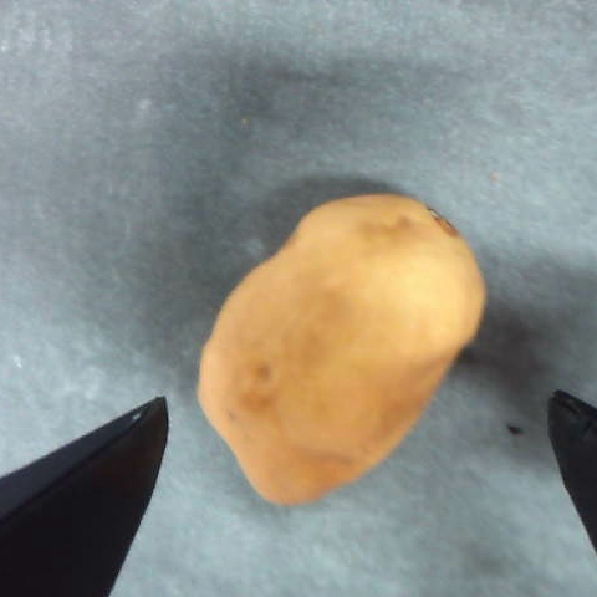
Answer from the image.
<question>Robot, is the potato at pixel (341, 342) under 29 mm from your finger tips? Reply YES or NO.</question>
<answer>YES</answer>
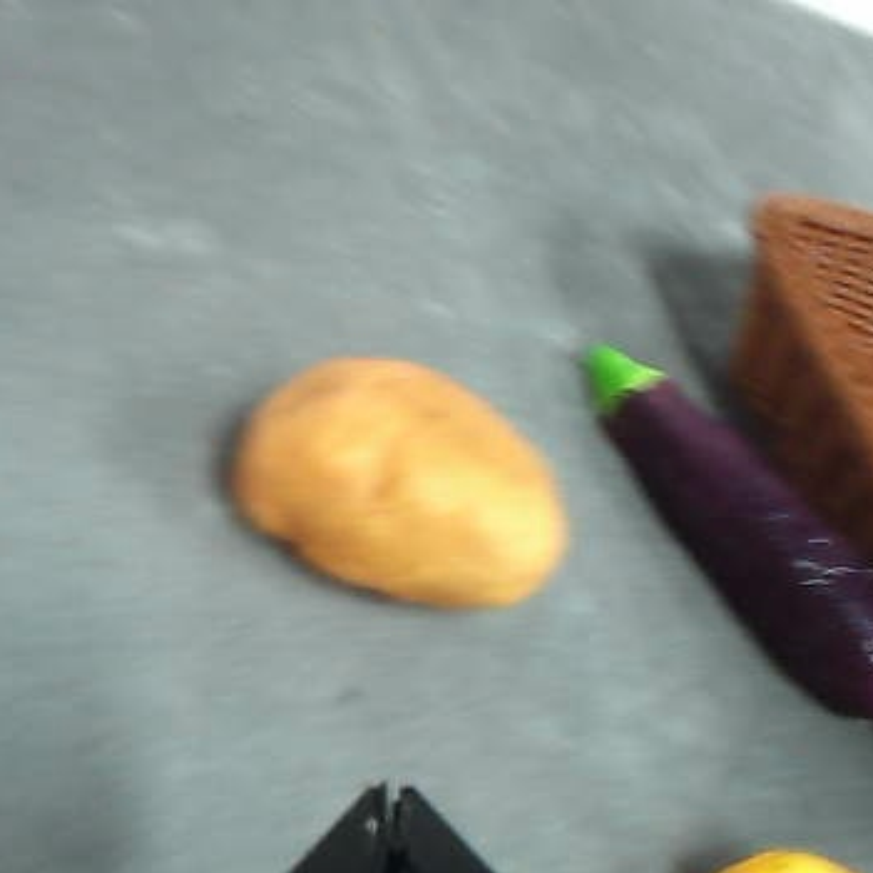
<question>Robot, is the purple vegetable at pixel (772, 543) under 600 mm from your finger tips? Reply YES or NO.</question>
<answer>YES</answer>
